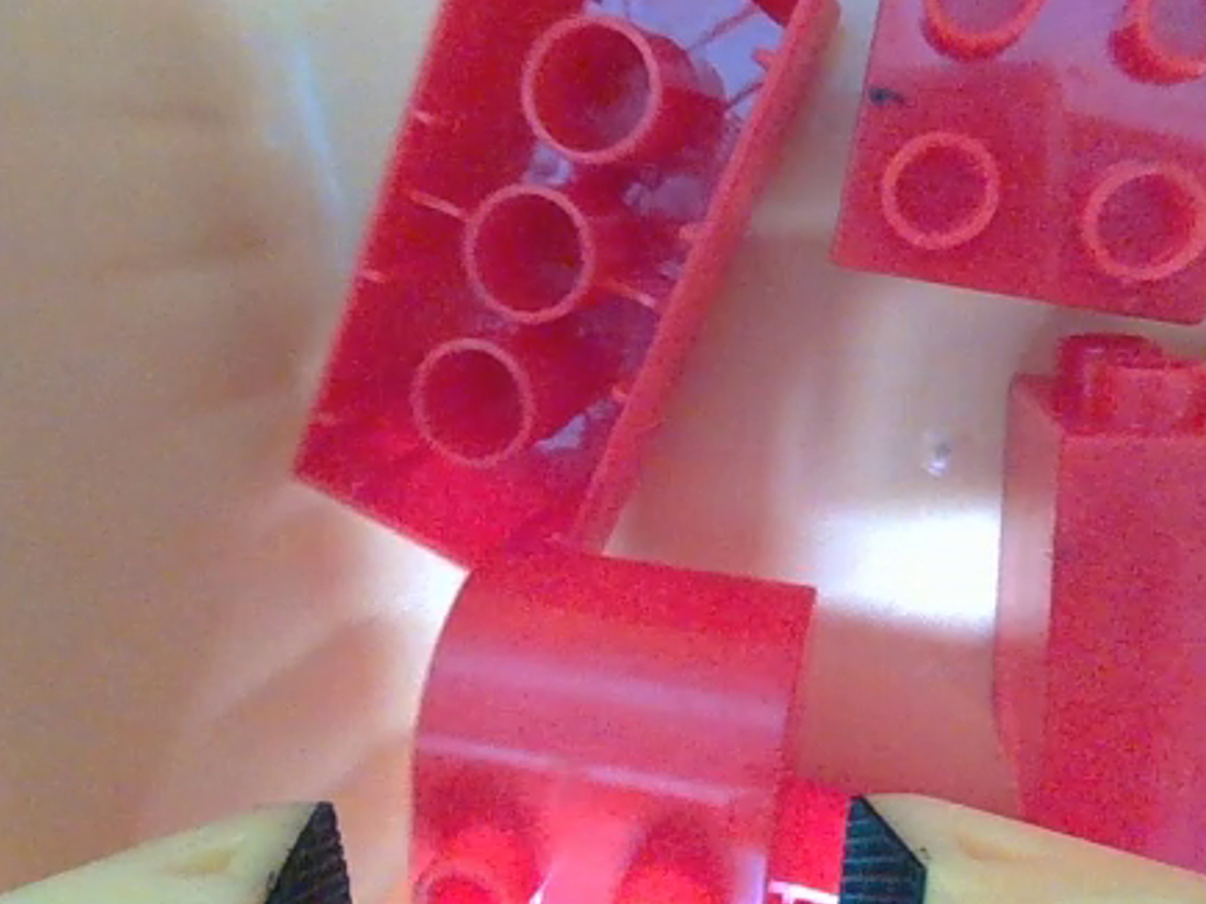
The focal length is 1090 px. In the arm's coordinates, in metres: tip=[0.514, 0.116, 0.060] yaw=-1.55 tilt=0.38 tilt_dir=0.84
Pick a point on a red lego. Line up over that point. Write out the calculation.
Red lego: pixel (603, 730)
Going straight down, the gripper lands at: (595, 849)
Error right in the picture ≈ 0.000 m
Error up in the picture ≈ 0.011 m
Picture right, in the arm's axes = (cos(yaw), sin(yaw)) = (cos(-1.55), sin(-1.55)) = (0.021, -1.000)
Picture up, in the arm's axes = (-sin(yaw), cos(yaw)) = (1.000, 0.021)
Move = error right × picture right + error up × picture up = 0.000 × (0.021, -1.000) + 0.011 × (1.000, 0.021) = (0.011, 0.000) m
Target = tip + move = (0.514, 0.116) + (0.011, 0.000) = (0.525, 0.116) m
Length of the move = √(0.011² + 0.000²) = 0.011 m
Already lined up (within 0.02 m)? 0.011 < 0.02, so yes
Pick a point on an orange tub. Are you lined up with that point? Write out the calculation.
Orange tub: pixel (23, 328)
Going straight down, the gripper lands at: (595, 849)
Error right in the picture ≈ -0.055 m
Error up in the picture ≈ 0.045 m
Picture right, in the arm's axes = (cos(yaw), sin(yaw)) = (cos(-1.55), sin(-1.55)) = (0.021, -1.000)
Picture up, in the arm's axes = (-sin(yaw), cos(yaw)) = (1.000, 0.021)
Move = error right × picture right + error up × picture up = -0.055 × (0.021, -1.000) + 0.045 × (1.000, 0.021) = (0.044, 0.056) m
Target = tip + move = (0.514, 0.116) + (0.044, 0.056) = (0.558, 0.172) m
Length of the move = √(0.044² + 0.056²) = 0.071 m
Lined up (within 0.02 m)? 0.071 ≥ 0.02, so no
